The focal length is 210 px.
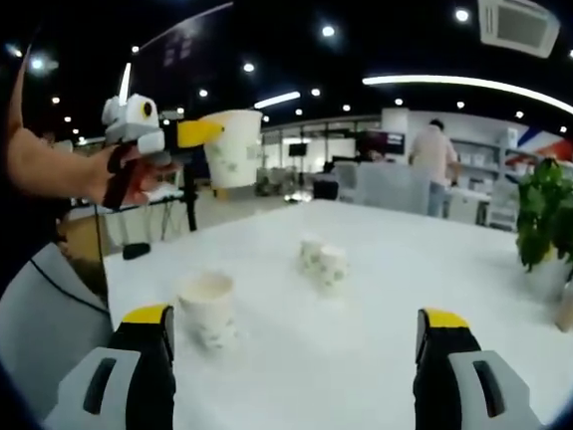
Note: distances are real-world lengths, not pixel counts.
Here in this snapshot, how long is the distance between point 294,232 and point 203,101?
201.48 inches

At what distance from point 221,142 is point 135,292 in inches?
14.45

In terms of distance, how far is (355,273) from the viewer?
44.1cm

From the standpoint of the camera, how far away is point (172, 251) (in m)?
0.550

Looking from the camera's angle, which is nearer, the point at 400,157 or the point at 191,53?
the point at 191,53

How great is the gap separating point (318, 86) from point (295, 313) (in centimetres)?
481.8

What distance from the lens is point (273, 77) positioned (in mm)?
3592

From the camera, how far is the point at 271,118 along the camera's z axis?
5.612 m

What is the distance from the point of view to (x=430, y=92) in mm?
3464

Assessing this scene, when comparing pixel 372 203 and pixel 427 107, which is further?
pixel 427 107

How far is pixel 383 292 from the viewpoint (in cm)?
35.9

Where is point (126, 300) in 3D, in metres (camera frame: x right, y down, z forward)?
(-0.320, 0.167, 0.303)

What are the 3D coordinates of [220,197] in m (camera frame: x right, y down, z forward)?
(-1.812, -0.482, 5.624)

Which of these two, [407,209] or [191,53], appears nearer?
[191,53]

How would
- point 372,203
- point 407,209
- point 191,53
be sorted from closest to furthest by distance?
1. point 191,53
2. point 407,209
3. point 372,203

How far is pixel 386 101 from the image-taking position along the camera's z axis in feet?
14.334

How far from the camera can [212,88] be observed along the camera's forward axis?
381.1 cm

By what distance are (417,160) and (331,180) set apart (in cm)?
260.4

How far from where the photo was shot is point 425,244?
571 millimetres

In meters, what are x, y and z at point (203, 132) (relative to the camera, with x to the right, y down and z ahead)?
(-0.083, -0.083, 0.190)

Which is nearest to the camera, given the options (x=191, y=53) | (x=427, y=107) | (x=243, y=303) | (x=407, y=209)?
(x=243, y=303)

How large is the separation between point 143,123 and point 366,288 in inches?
18.39

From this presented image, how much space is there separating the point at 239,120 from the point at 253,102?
556.3cm
